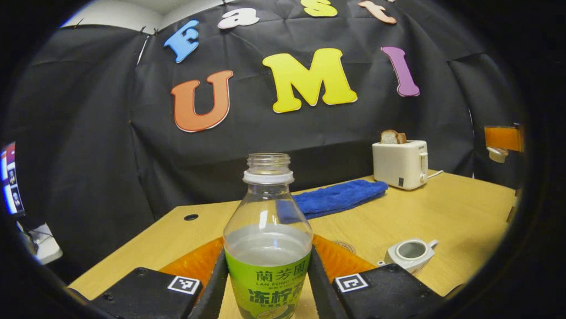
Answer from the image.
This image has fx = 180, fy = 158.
Input: Give an estimate of the distance between the spot at pixel column 364, row 170 and the spot at pixel column 275, row 101. I need it in cm. Digits only.
Output: 46.8
Input: Give an estimate of the distance between the spot at pixel column 163, row 169 and the spot at pixel column 327, row 49. I need it in cm. Digits only.
Output: 92.6
Input: Give an estimate of the distance between the spot at pixel column 385, row 243 and the spot at pixel column 296, row 120. I need it in cm. Digits only.
Output: 52.7
Input: Could you check if the spot at pixel column 275, row 101 is closer to the camera than 110 cm? Reply YES or NO.
Output: YES
Input: What depth would a depth sensor at the camera report for the spot at pixel column 364, row 170? I need it in cm. Digits only.
Output: 66.1
